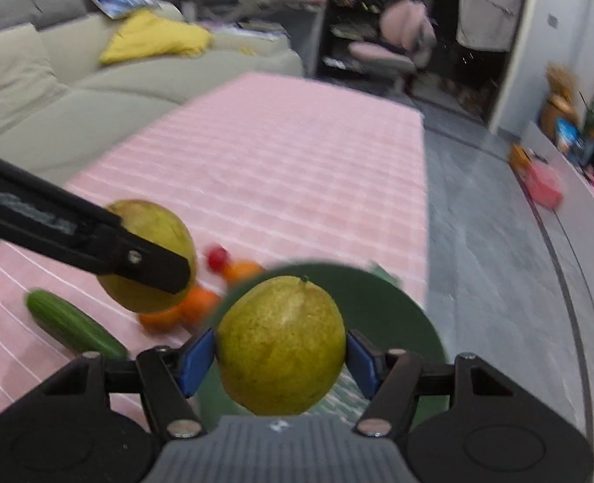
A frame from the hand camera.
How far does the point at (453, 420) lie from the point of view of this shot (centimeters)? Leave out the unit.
5.5
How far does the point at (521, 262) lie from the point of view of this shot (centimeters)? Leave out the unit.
115.5
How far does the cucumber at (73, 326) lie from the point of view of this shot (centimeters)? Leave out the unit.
25.3
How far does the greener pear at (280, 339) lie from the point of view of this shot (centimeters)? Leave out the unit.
11.1
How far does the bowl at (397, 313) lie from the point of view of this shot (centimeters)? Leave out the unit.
28.8
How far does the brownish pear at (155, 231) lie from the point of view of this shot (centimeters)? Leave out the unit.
14.4
